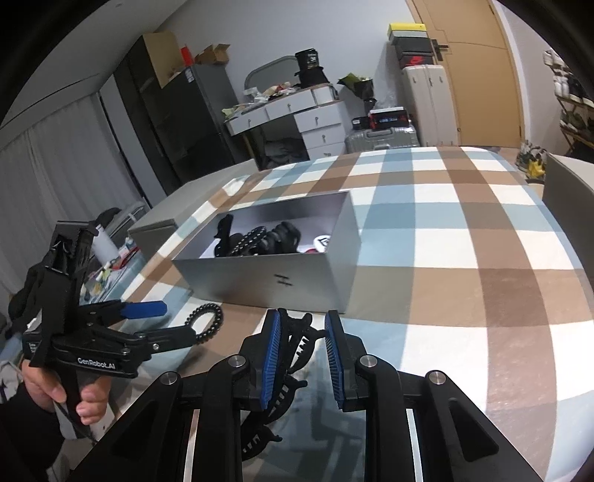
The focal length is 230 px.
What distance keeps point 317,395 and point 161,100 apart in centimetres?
264.9

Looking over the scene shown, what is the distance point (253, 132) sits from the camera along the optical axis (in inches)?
78.94

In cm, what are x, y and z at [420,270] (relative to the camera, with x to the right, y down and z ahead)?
(10.6, 1.1, 18.9)

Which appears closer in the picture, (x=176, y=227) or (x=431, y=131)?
(x=176, y=227)

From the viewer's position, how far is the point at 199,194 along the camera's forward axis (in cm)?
54.2

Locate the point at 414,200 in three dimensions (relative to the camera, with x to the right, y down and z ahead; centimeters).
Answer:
(15.2, -7.9, 28.2)

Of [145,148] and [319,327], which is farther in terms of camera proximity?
[145,148]

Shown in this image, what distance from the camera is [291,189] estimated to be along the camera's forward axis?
1.491 ft

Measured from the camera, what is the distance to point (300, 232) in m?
0.242

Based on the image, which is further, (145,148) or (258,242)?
(145,148)

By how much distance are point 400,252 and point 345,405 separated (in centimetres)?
18.1

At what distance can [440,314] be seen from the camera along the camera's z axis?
0.148 meters

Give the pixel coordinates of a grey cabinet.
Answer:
(175, 208)

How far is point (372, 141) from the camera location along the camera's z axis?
4.073ft

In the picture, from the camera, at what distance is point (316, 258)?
5.95 inches

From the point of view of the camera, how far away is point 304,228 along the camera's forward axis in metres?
0.259

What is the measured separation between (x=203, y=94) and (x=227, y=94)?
1.132 ft

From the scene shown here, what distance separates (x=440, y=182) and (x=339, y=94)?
1822mm
